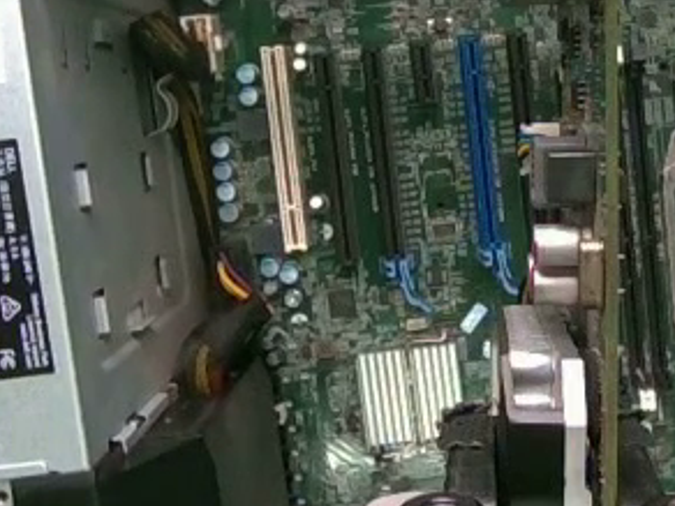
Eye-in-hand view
Question: Distance of the green motherboard located at (401, 271) relative to the surface at (530, 42)?
Answer: 11.3 cm

Question: What's the straight distance from the surface at (465, 77) over to the surface at (389, 296)?
Answer: 10.1 cm

Question: Estimate the distance from the camera to the surface at (465, 77).
Answer: 37.9 cm

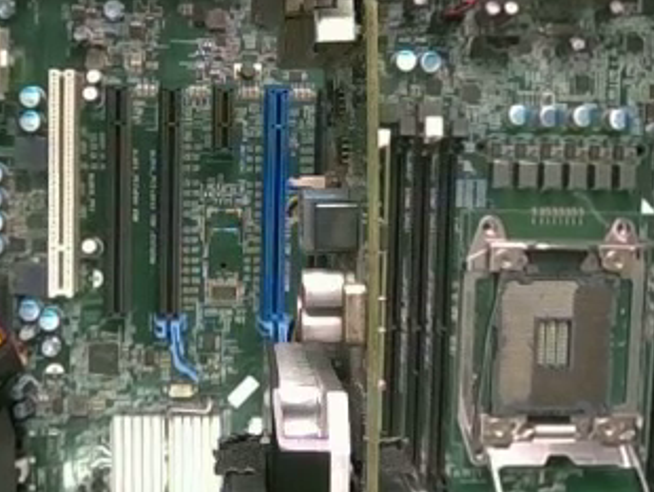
Question: Distance of the gpu located at (313, 440) relative to the surface at (501, 136)?
Answer: 23.5 cm

Question: What's the straight distance from the empty processor socket located at (551, 334) over to the surface at (425, 389)?
Answer: 5.7 cm

Question: Estimate the distance from the camera to the gpu located at (313, 440).
Answer: 12.8 cm

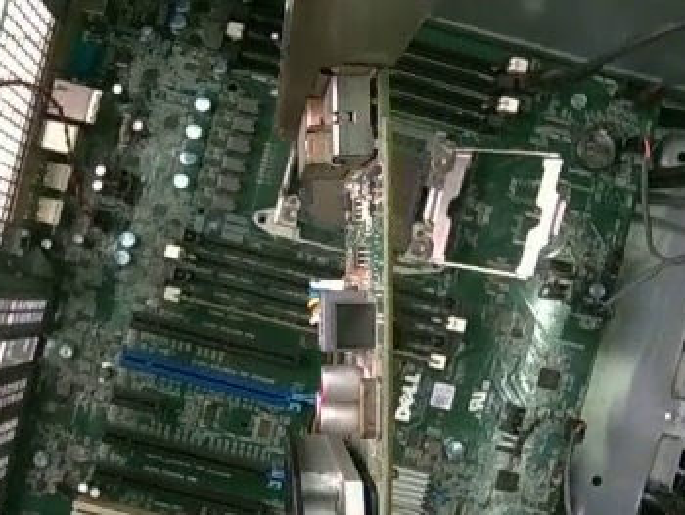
Question: Distance of the motherboard located at (182, 218) relative to the surface at (613, 288)?
Answer: 23.3 cm

Question: What's the straight distance from the surface at (425, 306) over to the surface at (654, 159)?
Answer: 15.4 cm

Question: Estimate the distance from the camera to the motherboard located at (182, 218).
Answer: 40.2 cm

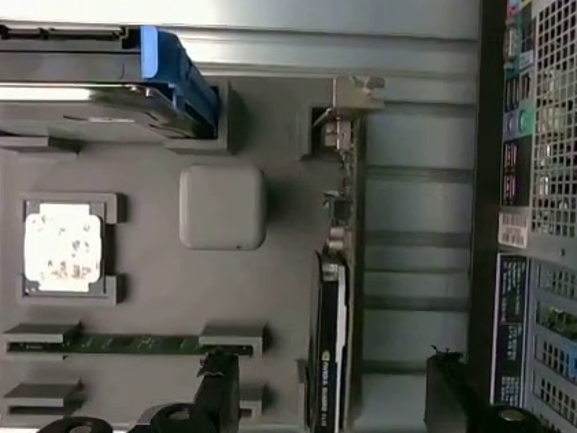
Question: Distance of the square silver processor located at (67, 248) relative to the hard drive located at (44, 77)?
Answer: 15.8 cm

Question: What's the straight distance from the tray located at (154, 324) over to the surface at (193, 247)?
Answer: 15.9 cm

Question: Estimate the distance from the camera to the gpu located at (332, 282).
Answer: 25.0 cm

